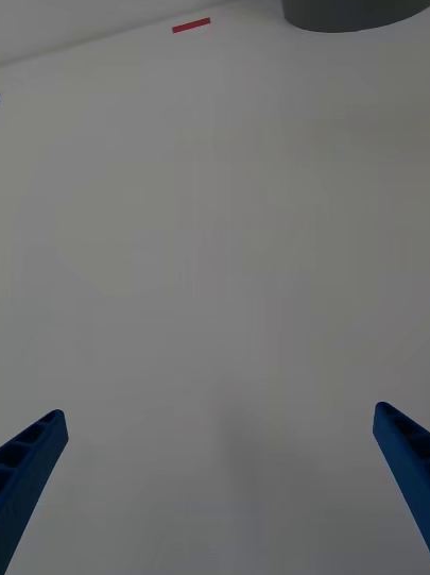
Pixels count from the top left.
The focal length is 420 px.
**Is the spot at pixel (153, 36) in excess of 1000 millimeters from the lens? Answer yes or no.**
No

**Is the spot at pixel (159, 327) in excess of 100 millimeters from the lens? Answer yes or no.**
Yes

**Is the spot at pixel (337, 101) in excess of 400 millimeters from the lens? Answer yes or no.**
No

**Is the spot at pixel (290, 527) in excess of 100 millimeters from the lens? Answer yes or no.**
Yes

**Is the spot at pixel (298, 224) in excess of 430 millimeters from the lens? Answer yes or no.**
No

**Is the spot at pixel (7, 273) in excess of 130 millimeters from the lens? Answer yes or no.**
Yes

